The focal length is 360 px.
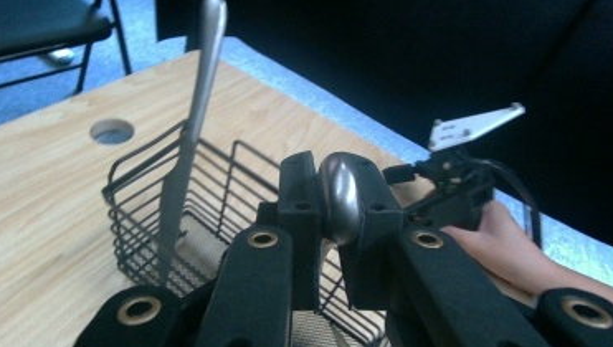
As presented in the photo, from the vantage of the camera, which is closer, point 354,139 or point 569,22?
point 354,139

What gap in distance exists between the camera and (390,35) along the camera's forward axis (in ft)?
4.15

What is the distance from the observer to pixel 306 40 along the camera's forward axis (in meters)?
1.48

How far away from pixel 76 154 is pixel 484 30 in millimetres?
1138

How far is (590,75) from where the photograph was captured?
3.292 feet

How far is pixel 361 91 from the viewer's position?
143.9cm

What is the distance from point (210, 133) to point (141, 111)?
97 mm

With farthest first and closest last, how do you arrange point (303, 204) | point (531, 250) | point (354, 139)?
1. point (354, 139)
2. point (531, 250)
3. point (303, 204)

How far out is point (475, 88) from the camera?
1.18m

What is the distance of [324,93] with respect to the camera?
1637 millimetres

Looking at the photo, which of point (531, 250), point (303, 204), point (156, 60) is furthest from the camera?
point (156, 60)

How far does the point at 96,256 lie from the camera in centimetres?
31.5

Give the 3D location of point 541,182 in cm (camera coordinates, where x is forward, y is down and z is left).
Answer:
(120.8, 3.0, -77.1)

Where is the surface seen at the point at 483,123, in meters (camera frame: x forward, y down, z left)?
(0.363, -0.050, -0.175)

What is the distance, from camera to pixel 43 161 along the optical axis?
0.37 metres

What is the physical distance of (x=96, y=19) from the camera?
37.08 inches

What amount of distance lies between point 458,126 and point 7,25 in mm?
1025

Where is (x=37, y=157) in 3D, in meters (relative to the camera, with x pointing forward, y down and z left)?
(0.372, -0.017, 0.291)

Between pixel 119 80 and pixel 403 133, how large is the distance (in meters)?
1.11

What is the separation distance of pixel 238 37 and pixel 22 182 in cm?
145.5

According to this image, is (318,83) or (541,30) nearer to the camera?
(541,30)

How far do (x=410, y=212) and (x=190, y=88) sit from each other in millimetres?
360
